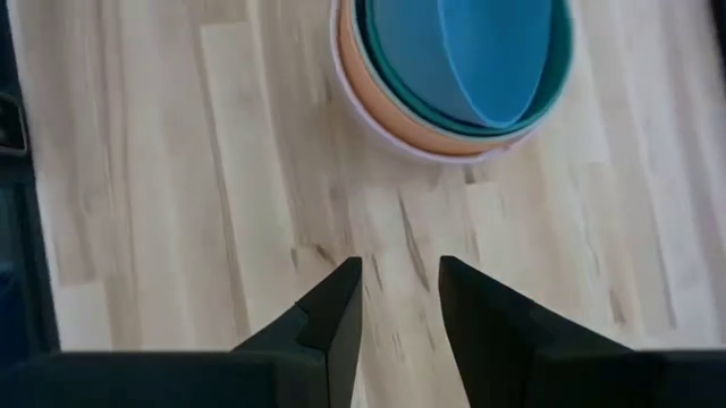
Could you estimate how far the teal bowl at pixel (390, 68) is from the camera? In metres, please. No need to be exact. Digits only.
0.23
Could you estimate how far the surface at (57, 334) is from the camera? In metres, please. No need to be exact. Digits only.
0.29
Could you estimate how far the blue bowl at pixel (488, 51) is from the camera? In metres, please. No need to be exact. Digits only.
0.26
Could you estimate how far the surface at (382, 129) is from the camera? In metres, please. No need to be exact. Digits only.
0.25
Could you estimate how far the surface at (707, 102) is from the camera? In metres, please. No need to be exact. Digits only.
0.43
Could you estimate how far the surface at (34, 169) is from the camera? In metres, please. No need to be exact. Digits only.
0.29
